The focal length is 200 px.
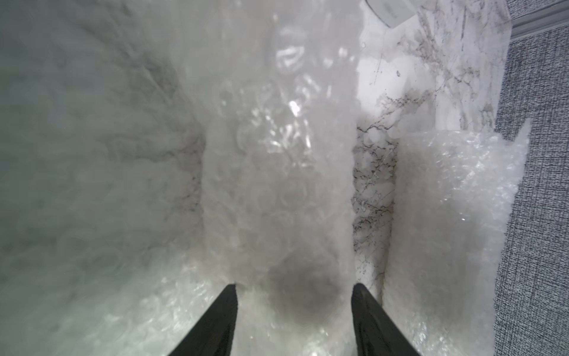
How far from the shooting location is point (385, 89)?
204 mm

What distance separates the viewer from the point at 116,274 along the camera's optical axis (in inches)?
3.77

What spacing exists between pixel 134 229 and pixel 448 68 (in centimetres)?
40.0

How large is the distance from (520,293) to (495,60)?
529 millimetres

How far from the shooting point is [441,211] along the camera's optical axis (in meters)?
0.183

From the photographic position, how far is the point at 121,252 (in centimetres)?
9.6

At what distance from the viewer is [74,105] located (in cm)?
8.1

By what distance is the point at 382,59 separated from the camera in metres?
0.194

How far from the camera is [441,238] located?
7.17 inches

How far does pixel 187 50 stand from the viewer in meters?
0.101

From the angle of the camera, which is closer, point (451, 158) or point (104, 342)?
point (104, 342)

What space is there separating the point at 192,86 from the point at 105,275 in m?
0.096

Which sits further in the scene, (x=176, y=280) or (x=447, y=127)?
(x=447, y=127)

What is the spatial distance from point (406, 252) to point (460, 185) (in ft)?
0.252

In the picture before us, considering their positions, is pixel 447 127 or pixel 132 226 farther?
pixel 447 127

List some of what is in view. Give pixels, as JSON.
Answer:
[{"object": "wrapped vase", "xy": [277, 185]}]

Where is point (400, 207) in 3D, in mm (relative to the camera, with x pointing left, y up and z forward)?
(-121, -27, 214)

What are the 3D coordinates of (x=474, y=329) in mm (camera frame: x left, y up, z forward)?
(-162, -121, 173)
